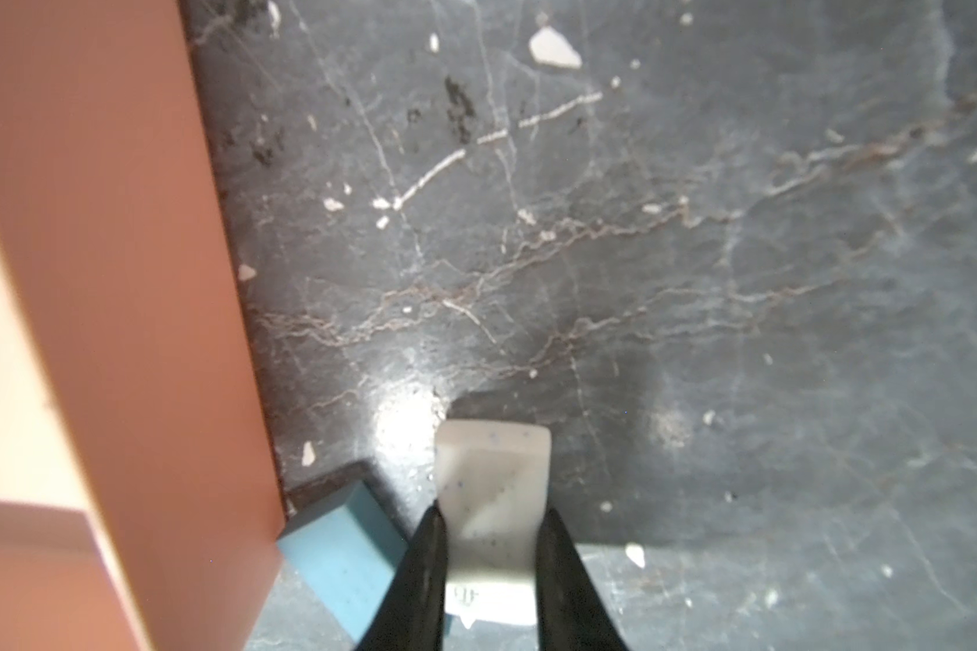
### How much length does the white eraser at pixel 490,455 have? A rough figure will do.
0.05m

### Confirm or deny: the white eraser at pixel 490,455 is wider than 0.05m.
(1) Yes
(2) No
(2)

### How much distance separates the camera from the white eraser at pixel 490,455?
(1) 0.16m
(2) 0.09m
(2)

